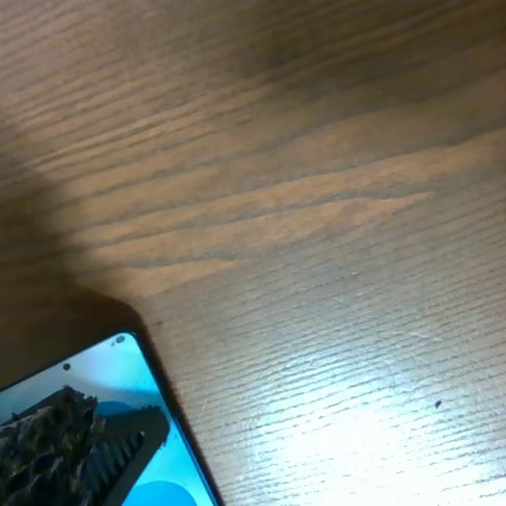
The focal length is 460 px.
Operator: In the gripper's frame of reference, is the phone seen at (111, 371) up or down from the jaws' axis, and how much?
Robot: You'd move 8.2 centimetres down.
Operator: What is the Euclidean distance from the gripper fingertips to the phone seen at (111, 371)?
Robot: Around 17.0 centimetres to the phone seen at (111, 371).
